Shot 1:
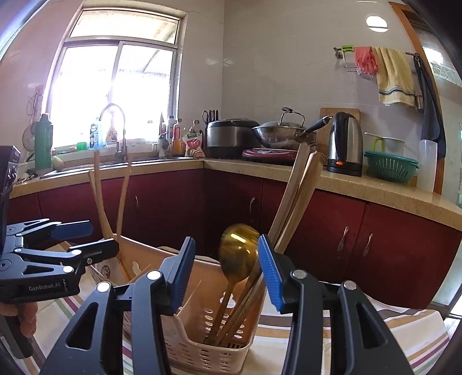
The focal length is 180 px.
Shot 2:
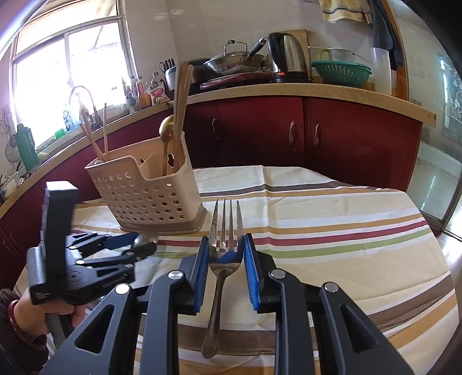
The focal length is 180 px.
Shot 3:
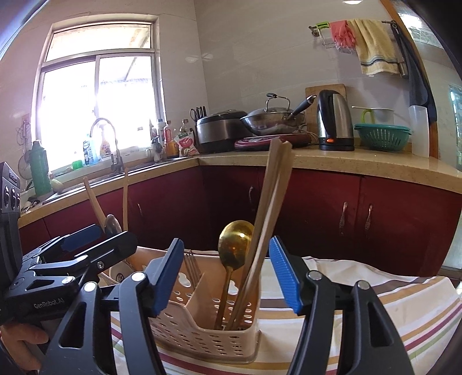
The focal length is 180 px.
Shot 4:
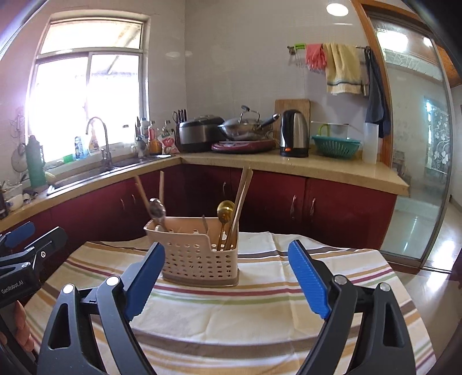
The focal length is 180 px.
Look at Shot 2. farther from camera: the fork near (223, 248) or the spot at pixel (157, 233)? spot at pixel (157, 233)
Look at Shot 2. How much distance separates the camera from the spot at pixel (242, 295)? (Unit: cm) 18.0
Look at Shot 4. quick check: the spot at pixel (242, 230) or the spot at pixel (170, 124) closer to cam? spot at pixel (242, 230)
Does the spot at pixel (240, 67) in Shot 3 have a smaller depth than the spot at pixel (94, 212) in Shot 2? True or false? False.
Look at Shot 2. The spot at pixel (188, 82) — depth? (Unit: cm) 19.6
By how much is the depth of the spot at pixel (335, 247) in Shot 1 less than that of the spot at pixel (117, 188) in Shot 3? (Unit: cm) 18.6
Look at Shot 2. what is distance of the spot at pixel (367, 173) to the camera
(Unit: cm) 41.5
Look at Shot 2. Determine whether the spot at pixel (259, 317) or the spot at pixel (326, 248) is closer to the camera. spot at pixel (259, 317)
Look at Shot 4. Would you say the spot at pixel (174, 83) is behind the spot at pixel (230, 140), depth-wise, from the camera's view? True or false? True.
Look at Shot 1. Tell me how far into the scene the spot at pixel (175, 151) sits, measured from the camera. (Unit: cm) 116.3
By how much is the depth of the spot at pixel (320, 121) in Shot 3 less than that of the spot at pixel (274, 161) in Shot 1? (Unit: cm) 16.5
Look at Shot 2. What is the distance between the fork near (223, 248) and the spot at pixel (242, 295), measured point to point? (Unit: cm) 10.4
